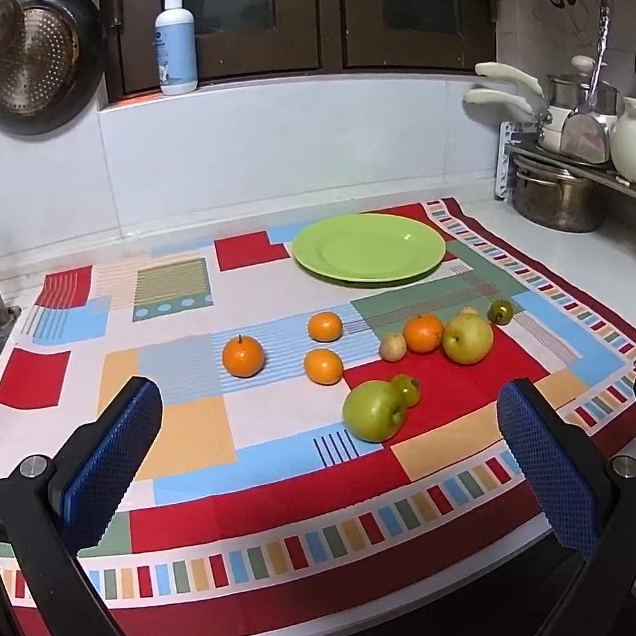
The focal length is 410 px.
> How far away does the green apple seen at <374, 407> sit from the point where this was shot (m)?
0.289
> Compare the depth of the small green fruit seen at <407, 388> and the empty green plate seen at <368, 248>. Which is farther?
empty green plate
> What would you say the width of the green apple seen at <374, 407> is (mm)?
47
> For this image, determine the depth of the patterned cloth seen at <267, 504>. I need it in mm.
256
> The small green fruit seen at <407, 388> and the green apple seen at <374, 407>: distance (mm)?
52
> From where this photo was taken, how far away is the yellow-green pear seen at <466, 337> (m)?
0.360
